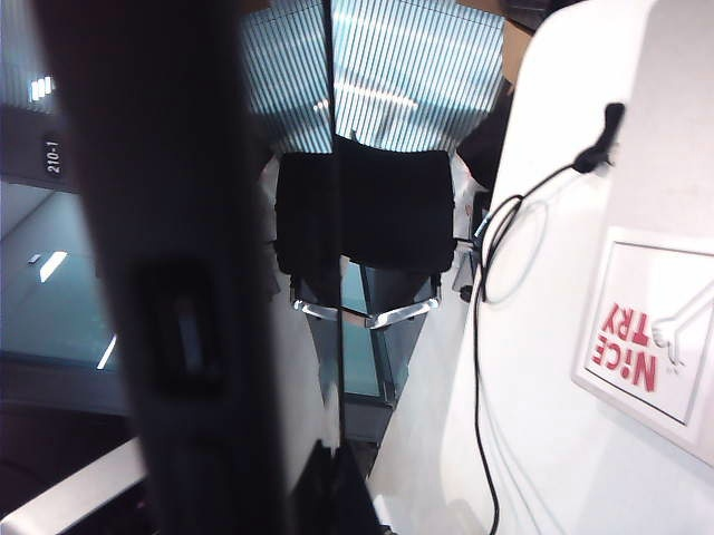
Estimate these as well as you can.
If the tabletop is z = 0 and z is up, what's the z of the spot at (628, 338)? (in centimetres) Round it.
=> 2 cm.
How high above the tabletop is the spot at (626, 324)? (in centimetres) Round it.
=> 2 cm.
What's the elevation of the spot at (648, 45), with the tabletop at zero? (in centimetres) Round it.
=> 2 cm.
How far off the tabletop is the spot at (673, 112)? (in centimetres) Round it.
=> 2 cm.
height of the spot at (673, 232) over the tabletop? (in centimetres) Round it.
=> 2 cm.
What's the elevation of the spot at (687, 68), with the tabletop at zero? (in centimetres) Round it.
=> 2 cm.
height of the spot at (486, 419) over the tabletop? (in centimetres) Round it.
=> 0 cm.
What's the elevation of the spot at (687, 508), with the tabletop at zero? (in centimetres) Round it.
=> 0 cm.
